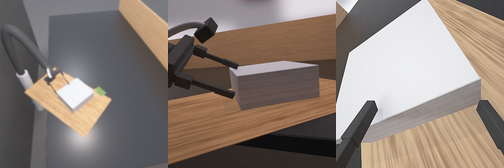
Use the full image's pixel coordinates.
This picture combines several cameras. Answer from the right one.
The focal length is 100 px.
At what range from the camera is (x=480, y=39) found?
0.182 meters

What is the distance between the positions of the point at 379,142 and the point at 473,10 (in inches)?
12.80

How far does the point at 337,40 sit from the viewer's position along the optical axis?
0.632 m

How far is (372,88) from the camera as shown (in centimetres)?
14.4

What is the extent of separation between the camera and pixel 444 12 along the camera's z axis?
262 mm

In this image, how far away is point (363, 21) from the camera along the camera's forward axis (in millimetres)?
555

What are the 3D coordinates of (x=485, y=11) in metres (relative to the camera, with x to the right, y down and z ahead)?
(0.132, -0.147, 0.205)

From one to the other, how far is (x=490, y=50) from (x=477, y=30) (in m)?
0.057

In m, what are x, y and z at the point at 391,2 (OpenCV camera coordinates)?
(-0.130, -0.377, 0.482)

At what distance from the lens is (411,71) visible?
0.400ft

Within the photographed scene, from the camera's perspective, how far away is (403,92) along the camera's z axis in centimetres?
11.4

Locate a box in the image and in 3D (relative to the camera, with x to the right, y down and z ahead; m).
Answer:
(405, 76), at (-0.017, -0.008, 0.123)

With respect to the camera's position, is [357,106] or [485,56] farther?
[485,56]

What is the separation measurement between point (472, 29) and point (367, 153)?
30.6 centimetres

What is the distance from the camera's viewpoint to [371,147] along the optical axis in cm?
19.4
